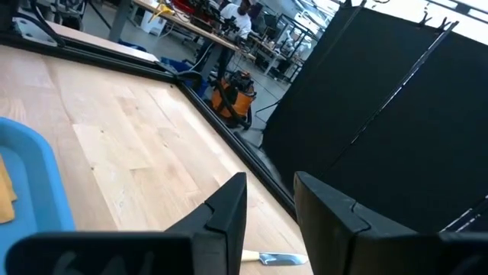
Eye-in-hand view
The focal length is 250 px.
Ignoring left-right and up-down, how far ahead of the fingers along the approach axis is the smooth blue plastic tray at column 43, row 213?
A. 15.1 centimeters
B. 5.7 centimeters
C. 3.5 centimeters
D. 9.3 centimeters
D
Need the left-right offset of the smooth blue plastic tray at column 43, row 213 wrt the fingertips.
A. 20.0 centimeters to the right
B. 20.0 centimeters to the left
B
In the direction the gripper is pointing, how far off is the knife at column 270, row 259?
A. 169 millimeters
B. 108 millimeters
A
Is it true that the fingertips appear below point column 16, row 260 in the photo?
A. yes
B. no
B
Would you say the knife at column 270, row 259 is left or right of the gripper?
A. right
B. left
A
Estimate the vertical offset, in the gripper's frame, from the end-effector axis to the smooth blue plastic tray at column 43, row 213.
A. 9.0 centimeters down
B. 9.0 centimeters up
A
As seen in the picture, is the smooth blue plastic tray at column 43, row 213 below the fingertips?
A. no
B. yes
B
